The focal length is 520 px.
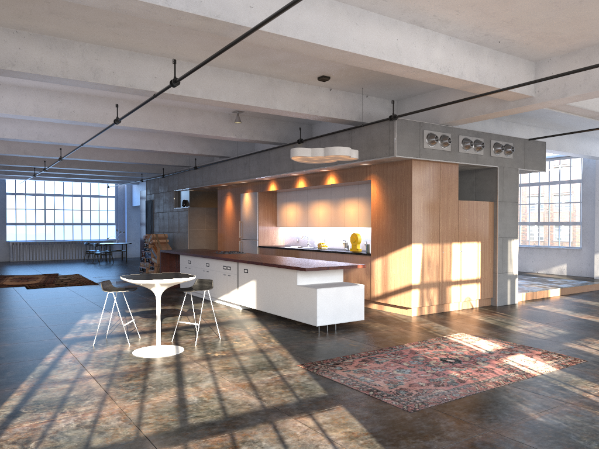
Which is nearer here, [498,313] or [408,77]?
[408,77]

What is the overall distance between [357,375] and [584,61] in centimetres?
519

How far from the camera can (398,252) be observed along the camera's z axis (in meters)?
9.14

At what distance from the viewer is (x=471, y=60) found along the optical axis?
22.2 feet

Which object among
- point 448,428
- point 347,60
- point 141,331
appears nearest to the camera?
point 448,428

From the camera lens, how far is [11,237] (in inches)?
893

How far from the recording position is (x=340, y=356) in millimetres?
6259

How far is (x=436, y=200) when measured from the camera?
30.2ft

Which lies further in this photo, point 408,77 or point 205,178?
point 205,178

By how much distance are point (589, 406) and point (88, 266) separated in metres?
18.8

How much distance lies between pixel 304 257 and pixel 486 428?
785cm

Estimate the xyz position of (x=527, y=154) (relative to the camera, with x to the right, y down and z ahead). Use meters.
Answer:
(4.22, -1.66, 10.59)

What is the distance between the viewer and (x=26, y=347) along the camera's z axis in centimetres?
671

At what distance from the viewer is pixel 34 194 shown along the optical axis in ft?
76.0

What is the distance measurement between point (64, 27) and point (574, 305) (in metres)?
9.82

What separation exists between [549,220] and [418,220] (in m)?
9.63

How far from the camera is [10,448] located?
3.69m

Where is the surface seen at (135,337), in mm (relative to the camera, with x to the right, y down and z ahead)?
(-2621, 1435, 7299)

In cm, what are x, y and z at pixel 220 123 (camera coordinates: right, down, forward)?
(-215, -238, 1098)

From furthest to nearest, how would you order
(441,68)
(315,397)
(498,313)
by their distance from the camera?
(498,313) → (441,68) → (315,397)

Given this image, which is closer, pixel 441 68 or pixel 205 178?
pixel 441 68

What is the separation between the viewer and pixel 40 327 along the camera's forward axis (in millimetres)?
8050

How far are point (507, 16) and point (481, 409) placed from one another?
431 cm
